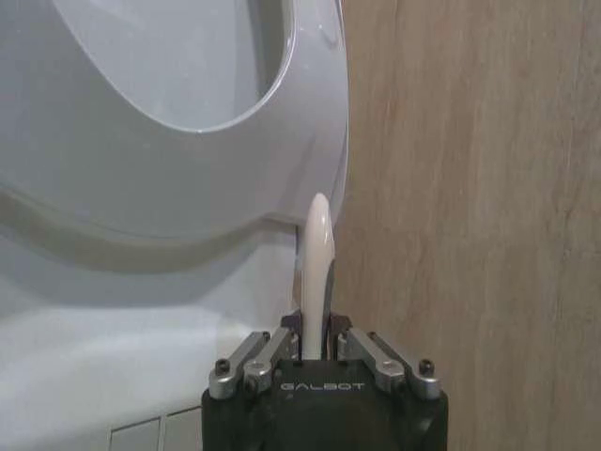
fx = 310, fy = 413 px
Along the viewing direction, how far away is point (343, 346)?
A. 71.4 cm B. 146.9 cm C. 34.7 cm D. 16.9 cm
D. 16.9 cm
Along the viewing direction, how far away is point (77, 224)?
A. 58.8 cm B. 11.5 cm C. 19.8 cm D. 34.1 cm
C. 19.8 cm
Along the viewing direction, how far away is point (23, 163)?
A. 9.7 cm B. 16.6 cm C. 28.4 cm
B. 16.6 cm
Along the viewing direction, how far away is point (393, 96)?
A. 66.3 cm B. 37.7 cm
A. 66.3 cm
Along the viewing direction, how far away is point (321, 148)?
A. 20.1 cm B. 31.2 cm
B. 31.2 cm
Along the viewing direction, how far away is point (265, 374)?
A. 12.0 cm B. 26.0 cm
A. 12.0 cm
